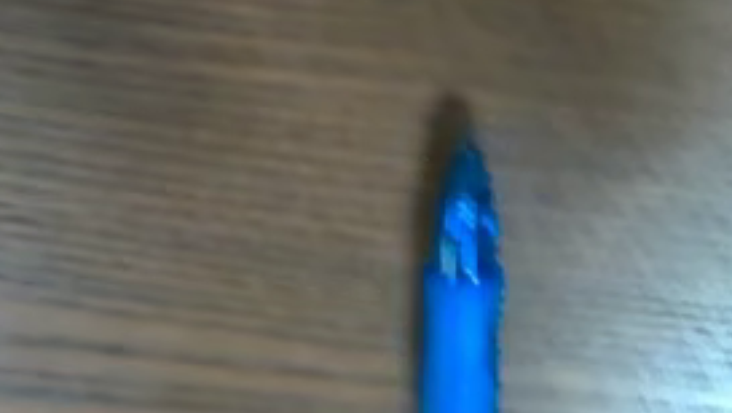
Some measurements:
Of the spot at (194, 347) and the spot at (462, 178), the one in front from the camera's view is the spot at (462, 178).
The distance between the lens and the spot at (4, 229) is fourteen centimetres.
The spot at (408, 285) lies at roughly thirteen centimetres from the camera.
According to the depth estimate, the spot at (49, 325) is fifteen centimetres from the camera.
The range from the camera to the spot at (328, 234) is thirteen centimetres.
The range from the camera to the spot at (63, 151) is thirteen centimetres.
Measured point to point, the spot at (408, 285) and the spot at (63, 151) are five centimetres apart.
